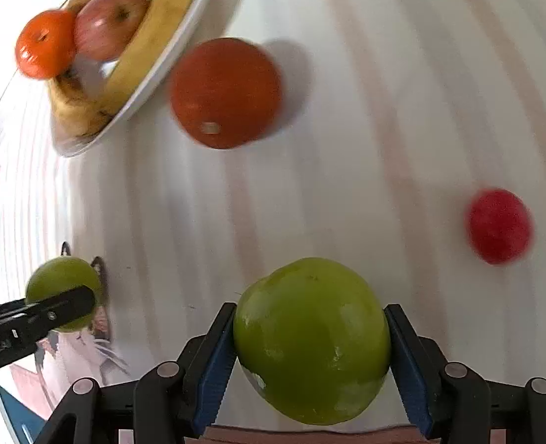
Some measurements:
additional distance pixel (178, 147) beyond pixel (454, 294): 7.0cm
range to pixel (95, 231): 22.0cm
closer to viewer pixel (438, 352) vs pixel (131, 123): pixel (438, 352)
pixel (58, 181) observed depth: 26.2cm
